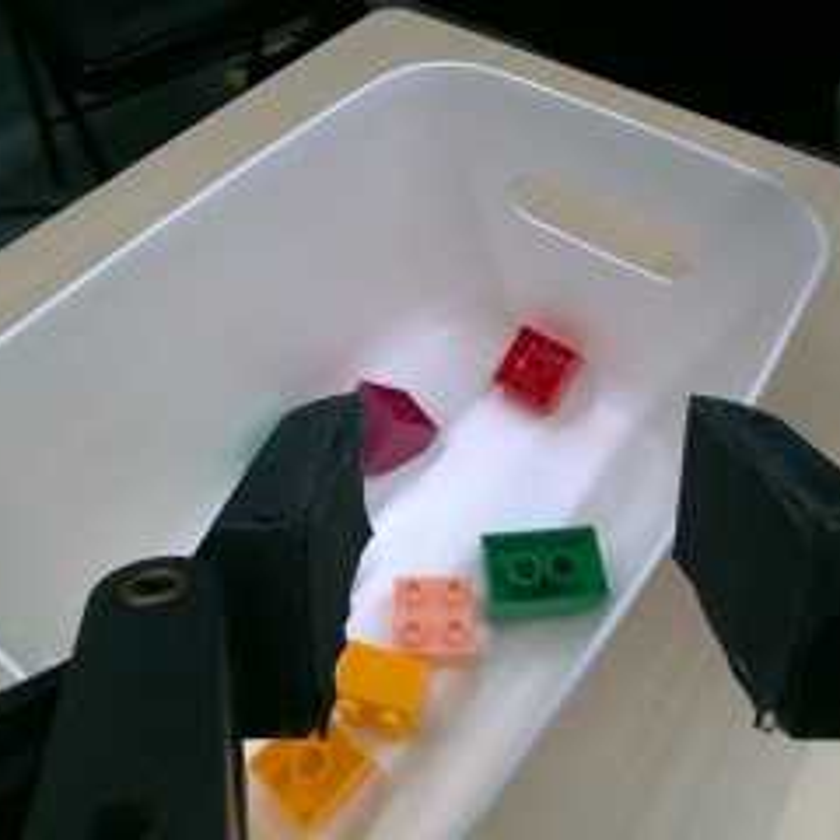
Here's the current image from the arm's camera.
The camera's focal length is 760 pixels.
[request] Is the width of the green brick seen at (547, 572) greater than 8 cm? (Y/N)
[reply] N
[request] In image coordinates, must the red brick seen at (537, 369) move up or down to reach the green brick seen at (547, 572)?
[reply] down
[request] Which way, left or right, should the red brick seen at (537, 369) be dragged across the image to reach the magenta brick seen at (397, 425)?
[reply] left
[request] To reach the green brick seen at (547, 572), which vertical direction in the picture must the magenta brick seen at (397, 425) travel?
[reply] down
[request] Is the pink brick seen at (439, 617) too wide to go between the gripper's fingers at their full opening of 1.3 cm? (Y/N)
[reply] Y
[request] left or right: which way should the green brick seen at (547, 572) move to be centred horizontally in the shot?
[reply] left
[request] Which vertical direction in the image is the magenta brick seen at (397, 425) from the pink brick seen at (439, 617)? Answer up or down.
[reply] up
